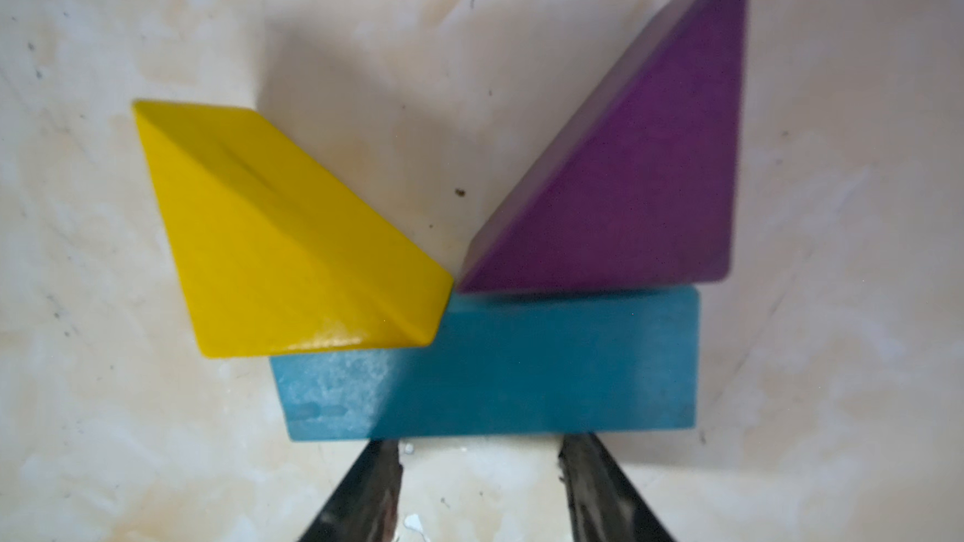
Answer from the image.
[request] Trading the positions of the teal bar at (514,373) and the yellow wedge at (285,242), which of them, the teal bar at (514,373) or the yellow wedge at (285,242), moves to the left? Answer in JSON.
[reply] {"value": "the teal bar"}
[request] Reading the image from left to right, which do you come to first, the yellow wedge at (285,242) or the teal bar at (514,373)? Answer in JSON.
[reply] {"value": "the yellow wedge"}
